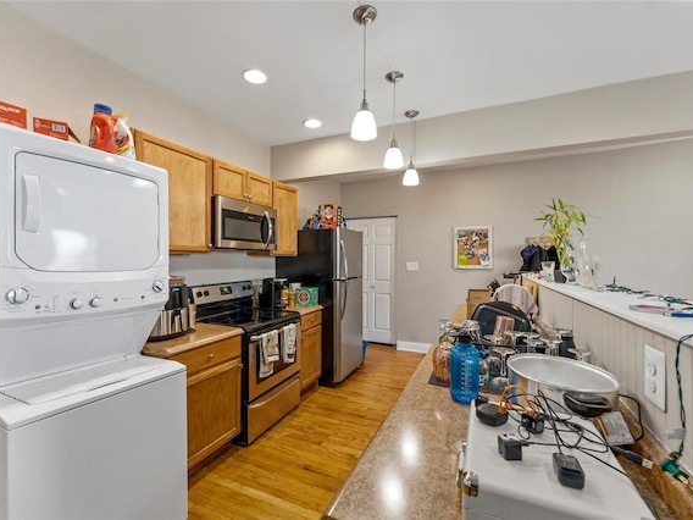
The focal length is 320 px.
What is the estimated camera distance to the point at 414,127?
293 cm

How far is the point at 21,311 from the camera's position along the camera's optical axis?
3.54 ft

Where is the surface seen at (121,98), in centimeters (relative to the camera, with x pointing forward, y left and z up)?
(212, 151, 108)

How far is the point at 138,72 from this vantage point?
218 cm

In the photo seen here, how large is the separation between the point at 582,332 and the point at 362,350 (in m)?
2.87

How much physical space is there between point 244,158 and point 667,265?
15.2 feet

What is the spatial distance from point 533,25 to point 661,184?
303 cm

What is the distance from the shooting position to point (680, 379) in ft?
2.32

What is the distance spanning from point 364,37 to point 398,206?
308 cm

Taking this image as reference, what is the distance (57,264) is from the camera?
3.90ft

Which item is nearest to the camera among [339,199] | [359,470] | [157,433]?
[359,470]

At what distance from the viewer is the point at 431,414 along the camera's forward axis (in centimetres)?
104

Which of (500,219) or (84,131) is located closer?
(84,131)

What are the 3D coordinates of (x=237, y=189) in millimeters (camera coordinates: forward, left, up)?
(2712, 930, 595)

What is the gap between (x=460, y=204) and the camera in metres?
4.44

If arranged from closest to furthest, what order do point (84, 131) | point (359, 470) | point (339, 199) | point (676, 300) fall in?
point (359, 470), point (676, 300), point (84, 131), point (339, 199)

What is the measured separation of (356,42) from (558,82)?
1512mm

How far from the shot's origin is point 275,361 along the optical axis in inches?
99.2

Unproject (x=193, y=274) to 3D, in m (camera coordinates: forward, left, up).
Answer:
(2.66, 1.28, -0.12)

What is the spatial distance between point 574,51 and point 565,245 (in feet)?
3.87

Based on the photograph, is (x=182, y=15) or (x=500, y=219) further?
(x=500, y=219)

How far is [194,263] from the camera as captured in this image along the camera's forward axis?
8.77 ft

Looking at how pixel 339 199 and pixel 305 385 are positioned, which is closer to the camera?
pixel 305 385
